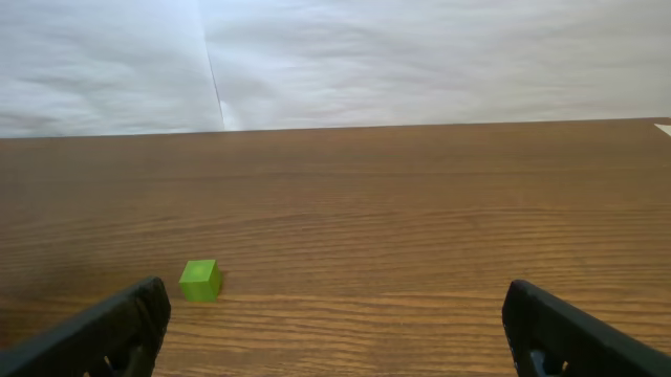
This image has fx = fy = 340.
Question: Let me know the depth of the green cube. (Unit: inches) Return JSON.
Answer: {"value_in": 12.2}

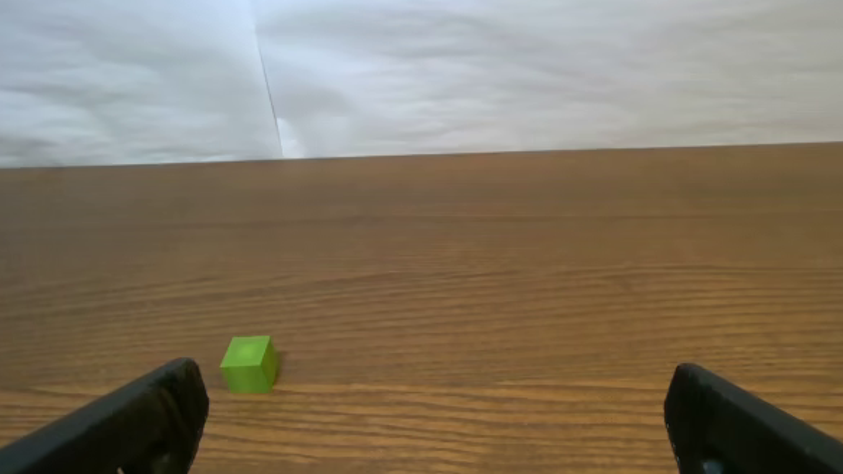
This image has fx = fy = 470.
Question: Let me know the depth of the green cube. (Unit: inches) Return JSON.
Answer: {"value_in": 12.2}

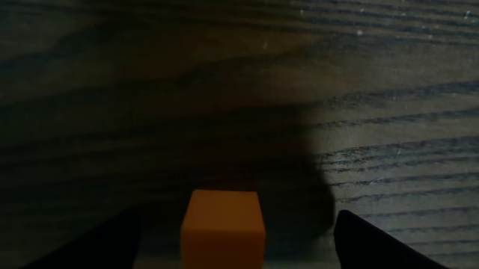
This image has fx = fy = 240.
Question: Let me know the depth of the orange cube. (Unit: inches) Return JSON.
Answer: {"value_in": 2.7}

